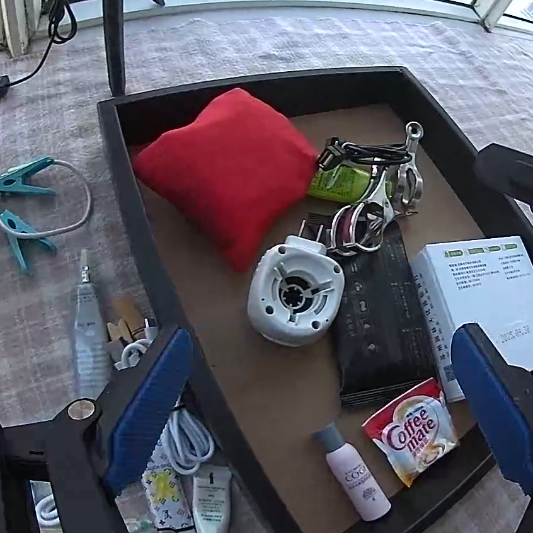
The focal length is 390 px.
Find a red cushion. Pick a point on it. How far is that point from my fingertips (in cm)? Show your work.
Where the fingertips would meet: at (320, 323), depth ≈ 13.1 cm
Red cushion: at (240, 162), depth ≈ 25.7 cm
Ahead = object depth - fingertip depth = 25.7 - 13.1 = 12.6 cm
Right of the fingertips ≈ -5.4 cm
Down from the fingertips ≈ -7.5 cm
Total distance = √(ahead² + right² + down²) = √(12.6² + (-5.4)² + (-7.5)²) = 15.6 cm
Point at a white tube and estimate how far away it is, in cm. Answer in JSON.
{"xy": [213, 481], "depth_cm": 18.5}
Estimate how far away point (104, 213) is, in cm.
25.3
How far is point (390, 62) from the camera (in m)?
0.50
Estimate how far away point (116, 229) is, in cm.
25.0
